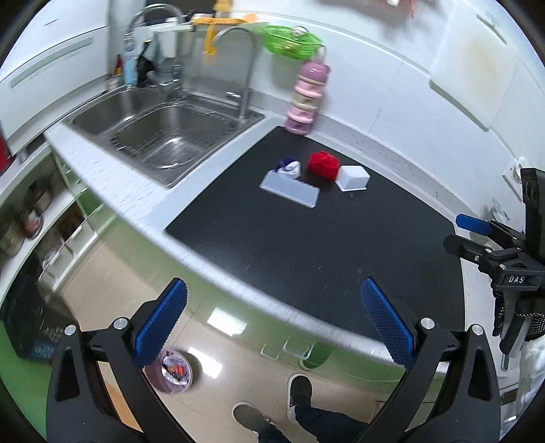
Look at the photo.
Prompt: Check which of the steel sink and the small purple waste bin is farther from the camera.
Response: The small purple waste bin.

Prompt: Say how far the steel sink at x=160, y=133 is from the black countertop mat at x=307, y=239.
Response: 62 cm.

